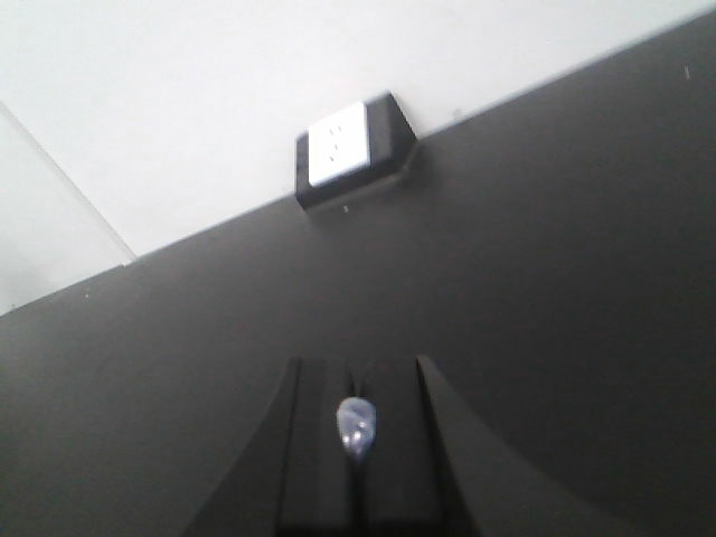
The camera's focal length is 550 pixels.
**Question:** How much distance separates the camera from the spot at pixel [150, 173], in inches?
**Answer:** 33.2 inches

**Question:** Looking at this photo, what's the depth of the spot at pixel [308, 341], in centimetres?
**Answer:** 42.8 centimetres

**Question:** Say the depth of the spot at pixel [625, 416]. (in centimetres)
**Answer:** 23.5 centimetres

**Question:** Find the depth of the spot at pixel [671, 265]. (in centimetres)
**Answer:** 29.0 centimetres

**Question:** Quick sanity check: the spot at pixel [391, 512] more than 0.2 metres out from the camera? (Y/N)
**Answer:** N

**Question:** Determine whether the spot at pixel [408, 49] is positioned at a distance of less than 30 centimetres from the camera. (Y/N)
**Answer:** N

